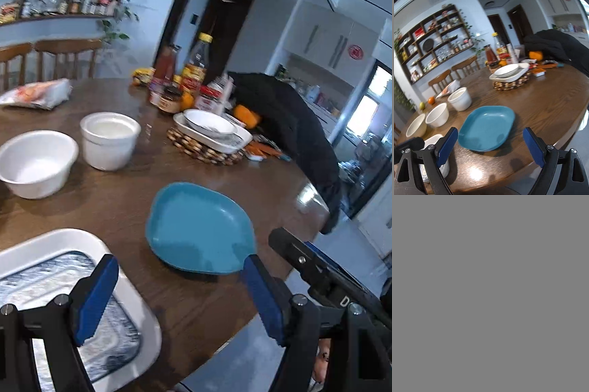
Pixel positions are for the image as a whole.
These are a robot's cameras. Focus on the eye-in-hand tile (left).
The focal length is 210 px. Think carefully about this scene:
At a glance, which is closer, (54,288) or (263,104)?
(54,288)

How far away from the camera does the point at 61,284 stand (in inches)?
5.92

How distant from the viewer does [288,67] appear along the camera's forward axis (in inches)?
88.37

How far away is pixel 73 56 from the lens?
0.933 meters

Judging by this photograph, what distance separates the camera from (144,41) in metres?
1.239

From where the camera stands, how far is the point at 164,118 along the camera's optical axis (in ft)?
1.644

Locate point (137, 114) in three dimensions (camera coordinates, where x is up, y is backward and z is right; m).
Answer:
(0.203, -0.471, -0.142)

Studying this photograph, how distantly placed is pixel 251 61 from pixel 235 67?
27.4cm

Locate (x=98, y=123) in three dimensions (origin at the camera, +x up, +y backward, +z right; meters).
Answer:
(0.115, -0.285, -0.149)

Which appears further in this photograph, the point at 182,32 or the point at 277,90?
the point at 182,32

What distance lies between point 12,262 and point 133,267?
0.128 metres

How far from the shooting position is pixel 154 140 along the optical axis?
0.398 metres

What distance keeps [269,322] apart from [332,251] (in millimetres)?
2166

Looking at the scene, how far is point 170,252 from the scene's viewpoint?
0.222 m

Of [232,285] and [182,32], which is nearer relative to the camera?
[232,285]

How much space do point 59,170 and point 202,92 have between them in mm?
445

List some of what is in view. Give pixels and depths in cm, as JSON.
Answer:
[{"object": "black jacket", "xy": [294, 124], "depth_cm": 62.0}, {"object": "woven mat", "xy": [203, 151], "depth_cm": 38.6}, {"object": "blue plate", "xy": [199, 226], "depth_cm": 26.5}, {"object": "table", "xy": [217, 172], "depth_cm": 38.7}, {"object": "white tray", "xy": [13, 253], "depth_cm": 13.2}]

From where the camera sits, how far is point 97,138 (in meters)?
0.239
